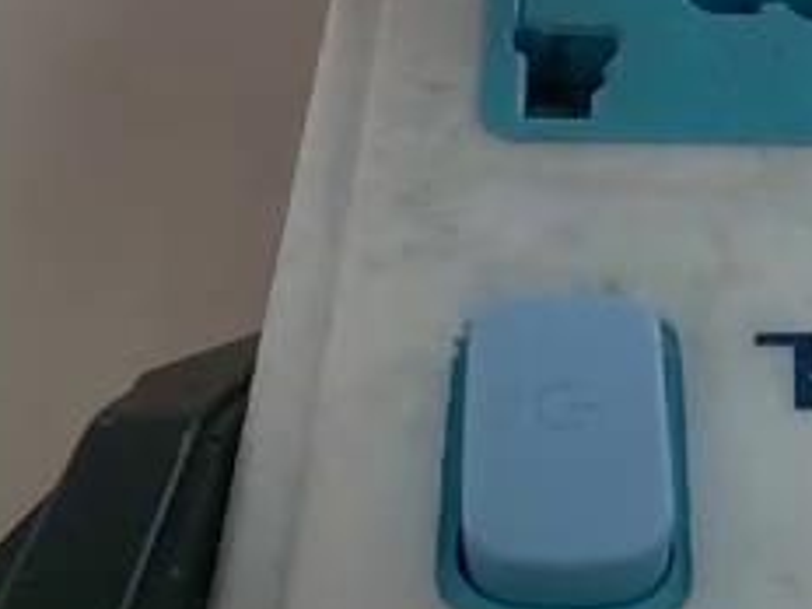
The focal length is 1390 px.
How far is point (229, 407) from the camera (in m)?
0.082
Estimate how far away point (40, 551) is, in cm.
7.0
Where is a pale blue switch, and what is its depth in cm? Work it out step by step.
Position in the image: (565, 393)
Endpoints: (460, 453), (673, 453)
Size in the image = 673 − 460 = 213 px
Physical size ≈ 1.1 cm
Depth = focal length × physical size / size in the image = 1390 × 1.1 / 213 = 7.2 cm
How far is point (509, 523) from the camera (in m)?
0.067
